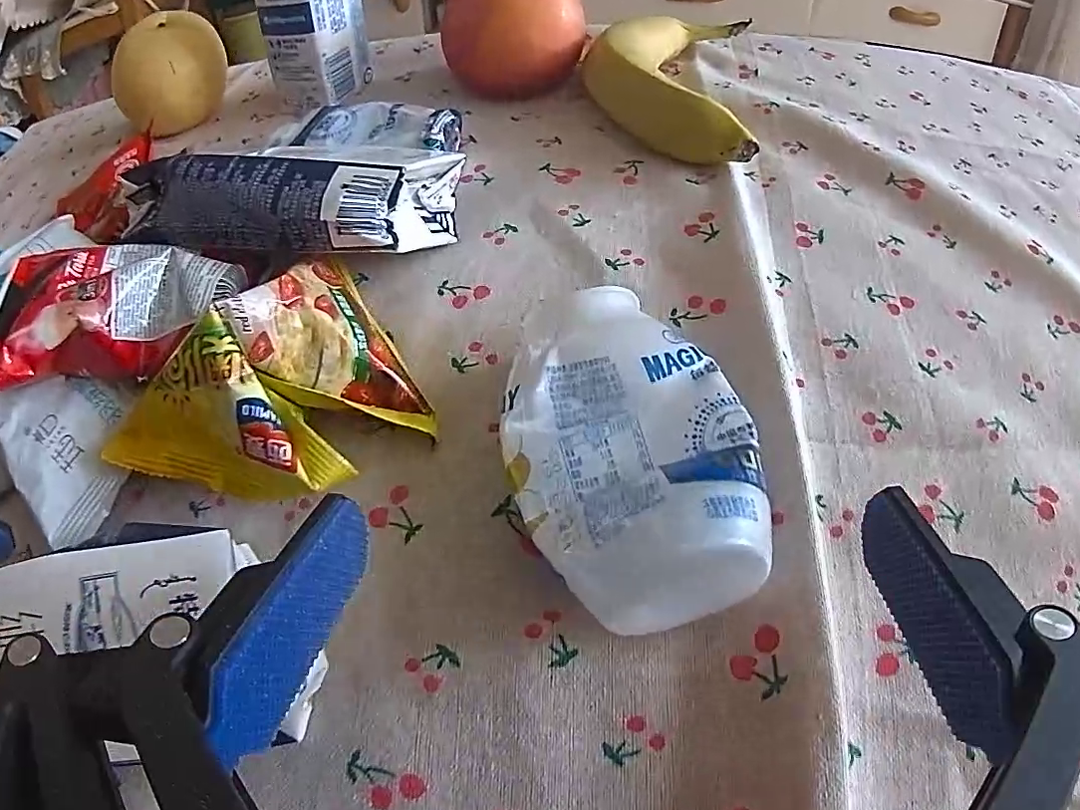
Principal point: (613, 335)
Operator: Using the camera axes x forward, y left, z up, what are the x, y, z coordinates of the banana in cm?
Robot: (24.5, -2.2, 8.6)
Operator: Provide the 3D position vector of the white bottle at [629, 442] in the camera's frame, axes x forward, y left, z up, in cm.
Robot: (14.1, -0.2, -2.7)
